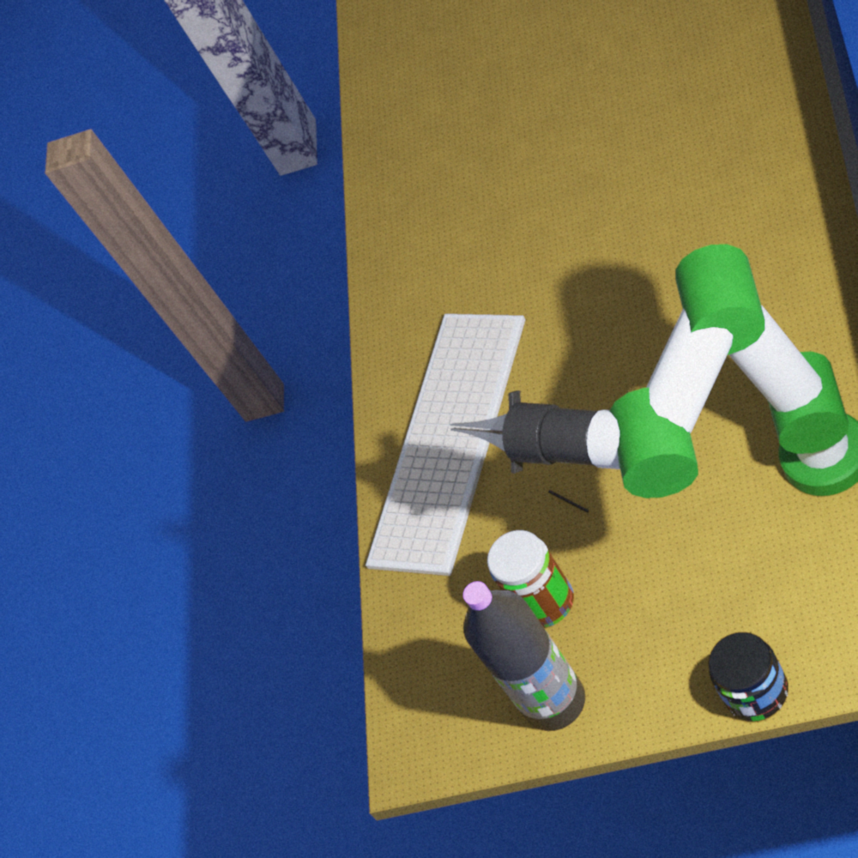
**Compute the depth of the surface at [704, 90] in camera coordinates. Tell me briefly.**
Estimated at 3.12 meters.

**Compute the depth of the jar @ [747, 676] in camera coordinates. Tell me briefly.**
Estimated at 2.46 meters.

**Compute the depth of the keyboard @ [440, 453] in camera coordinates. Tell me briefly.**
Estimated at 2.92 meters.

